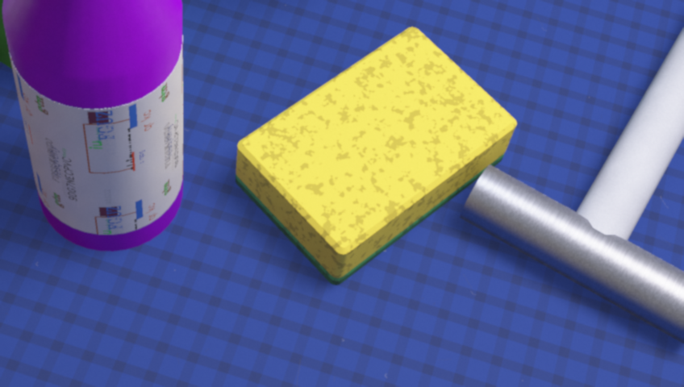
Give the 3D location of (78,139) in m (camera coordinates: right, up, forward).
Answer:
(-0.096, 0.020, 0.453)

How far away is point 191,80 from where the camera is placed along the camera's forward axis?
1.890ft

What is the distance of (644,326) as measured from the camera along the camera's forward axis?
0.537 m

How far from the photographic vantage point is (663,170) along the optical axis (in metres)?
0.558

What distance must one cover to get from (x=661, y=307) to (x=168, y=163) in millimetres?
211

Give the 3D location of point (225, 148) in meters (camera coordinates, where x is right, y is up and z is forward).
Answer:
(-0.052, 0.020, 0.559)

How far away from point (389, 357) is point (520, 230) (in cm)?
7.8

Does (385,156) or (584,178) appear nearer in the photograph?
(385,156)

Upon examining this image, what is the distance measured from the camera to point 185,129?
0.562m

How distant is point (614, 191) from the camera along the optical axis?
0.540m

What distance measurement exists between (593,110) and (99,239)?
0.786ft

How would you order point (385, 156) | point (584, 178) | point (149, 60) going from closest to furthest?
point (149, 60)
point (385, 156)
point (584, 178)

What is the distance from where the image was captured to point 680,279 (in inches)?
20.47

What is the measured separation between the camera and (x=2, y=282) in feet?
1.689

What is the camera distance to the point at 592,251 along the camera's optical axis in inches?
20.60

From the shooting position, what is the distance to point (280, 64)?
1.923ft

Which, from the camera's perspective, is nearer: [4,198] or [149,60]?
[149,60]

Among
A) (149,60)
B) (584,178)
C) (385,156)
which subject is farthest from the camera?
(584,178)

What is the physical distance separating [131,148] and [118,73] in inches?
1.89

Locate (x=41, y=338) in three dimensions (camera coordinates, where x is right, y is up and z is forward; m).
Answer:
(-0.122, -0.059, 0.504)

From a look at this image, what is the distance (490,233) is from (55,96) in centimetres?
20.3

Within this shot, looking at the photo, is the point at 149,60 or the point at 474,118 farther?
the point at 474,118

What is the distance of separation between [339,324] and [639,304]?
0.126 meters
